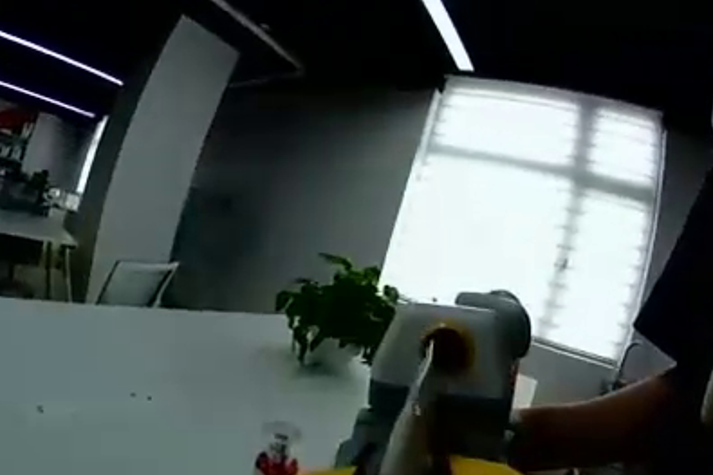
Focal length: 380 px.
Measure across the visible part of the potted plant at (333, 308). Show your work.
True size: about 34.2 cm
Edges: (317, 364), (348, 260)
Apparent size = sqrt((348 - 317)^2 + (364 - 260)^2) = 109 px
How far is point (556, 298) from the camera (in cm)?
235.4
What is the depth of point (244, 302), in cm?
312.1
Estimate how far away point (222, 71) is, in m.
2.610
